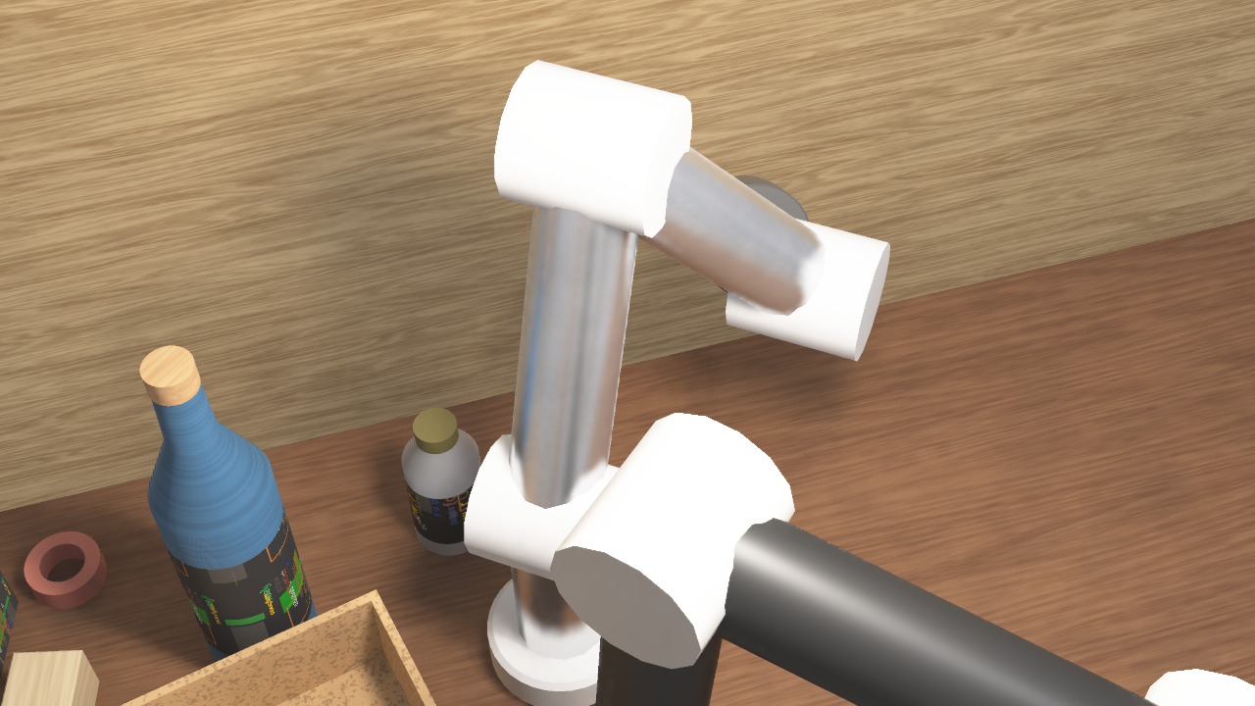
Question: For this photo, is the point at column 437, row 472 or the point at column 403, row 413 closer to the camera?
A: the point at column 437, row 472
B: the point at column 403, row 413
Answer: A

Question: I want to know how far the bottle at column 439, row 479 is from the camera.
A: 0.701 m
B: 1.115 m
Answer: B

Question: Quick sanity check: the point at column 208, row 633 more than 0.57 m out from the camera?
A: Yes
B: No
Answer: A

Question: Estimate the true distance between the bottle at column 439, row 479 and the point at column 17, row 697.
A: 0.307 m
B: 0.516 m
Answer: A

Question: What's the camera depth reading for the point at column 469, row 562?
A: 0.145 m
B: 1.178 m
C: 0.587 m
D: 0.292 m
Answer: B

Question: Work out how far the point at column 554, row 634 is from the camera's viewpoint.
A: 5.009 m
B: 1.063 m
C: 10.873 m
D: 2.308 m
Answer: B

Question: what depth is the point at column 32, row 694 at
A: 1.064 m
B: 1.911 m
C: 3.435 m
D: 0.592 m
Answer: A

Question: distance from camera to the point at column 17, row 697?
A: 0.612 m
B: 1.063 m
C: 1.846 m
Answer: B

